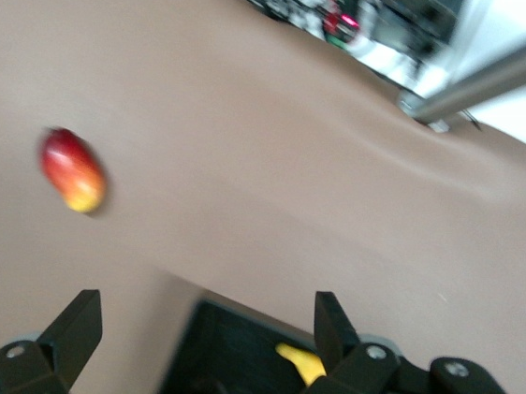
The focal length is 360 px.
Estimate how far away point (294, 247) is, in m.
0.539
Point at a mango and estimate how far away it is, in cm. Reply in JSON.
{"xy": [74, 169], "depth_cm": 48.6}
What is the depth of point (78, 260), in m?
0.522
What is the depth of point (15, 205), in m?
0.527
